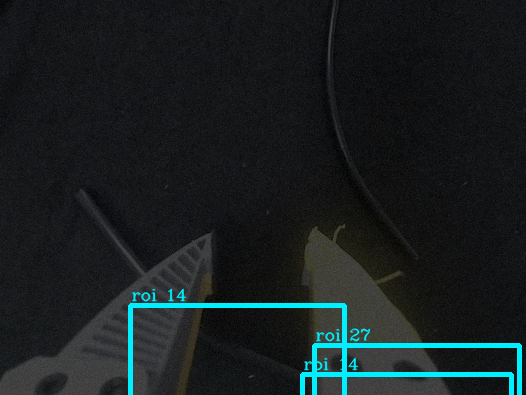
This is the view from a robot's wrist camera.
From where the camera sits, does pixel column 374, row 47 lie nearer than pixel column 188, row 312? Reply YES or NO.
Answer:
NO
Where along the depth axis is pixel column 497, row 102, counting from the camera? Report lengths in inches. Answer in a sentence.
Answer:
Its depth is about 6.1 in.
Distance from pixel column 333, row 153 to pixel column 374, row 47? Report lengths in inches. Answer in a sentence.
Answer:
It comes to 1.8 in.
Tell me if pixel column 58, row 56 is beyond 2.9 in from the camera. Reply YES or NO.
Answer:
YES
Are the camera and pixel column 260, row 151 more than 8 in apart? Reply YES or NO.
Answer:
NO
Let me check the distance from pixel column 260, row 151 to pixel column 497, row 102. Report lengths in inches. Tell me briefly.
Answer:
4.0 in
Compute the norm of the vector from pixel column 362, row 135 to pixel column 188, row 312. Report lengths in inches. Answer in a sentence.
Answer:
They're about 3.7 in apart.
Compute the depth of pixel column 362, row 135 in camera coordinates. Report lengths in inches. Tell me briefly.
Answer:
Depth: 5.7 in.
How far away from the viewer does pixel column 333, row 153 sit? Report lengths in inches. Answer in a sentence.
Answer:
Pixel column 333, row 153 sits about 5.6 in away.
